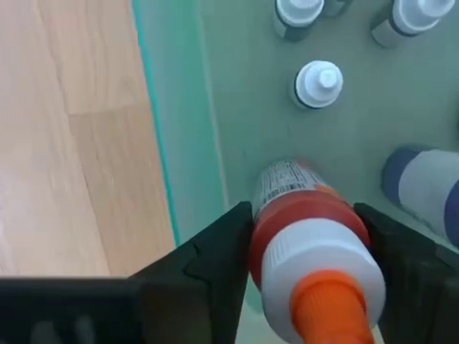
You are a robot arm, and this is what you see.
If this image had been mistakenly mirrored left-to-right, on which side of the small white-capped bottle near (407, 17) would the white cap near (318, 82) appear, left or right? right
Were the white cap near (318, 82) swapped with the small white-capped bottle near (407, 17), would the white cap near (318, 82) move toward the right side of the frame? yes
